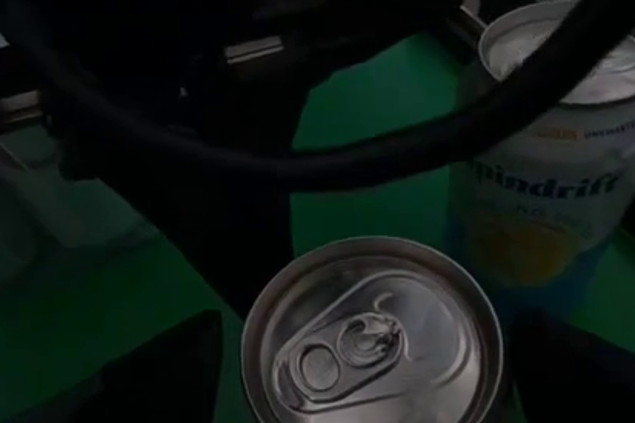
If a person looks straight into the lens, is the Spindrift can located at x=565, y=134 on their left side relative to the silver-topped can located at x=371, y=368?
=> Yes
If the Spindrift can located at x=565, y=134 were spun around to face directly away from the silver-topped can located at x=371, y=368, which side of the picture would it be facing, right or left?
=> Right
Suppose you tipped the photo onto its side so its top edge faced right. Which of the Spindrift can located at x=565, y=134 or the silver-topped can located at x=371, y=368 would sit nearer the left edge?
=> The silver-topped can
